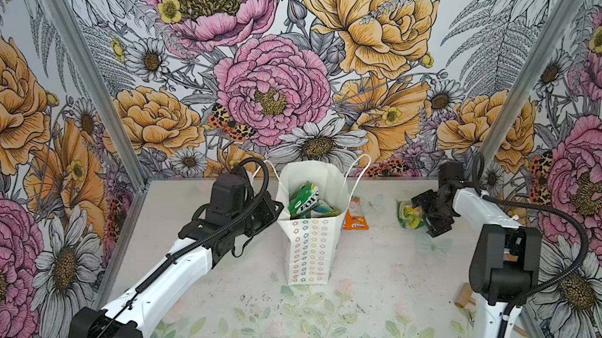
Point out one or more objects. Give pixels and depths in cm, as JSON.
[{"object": "green Fox's candy packet", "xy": [322, 208], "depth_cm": 89.4}, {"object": "white printed paper bag", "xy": [310, 244], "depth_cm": 85.3}]
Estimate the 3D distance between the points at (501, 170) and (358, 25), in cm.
65.0
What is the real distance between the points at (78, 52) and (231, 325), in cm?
80.1
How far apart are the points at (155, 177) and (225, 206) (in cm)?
74.8
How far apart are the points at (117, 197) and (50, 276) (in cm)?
37.2
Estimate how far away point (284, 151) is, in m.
1.183
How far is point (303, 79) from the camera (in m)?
0.988
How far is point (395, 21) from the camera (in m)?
0.877
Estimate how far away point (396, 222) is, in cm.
111.7
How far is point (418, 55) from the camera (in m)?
0.941
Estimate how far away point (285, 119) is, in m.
1.090
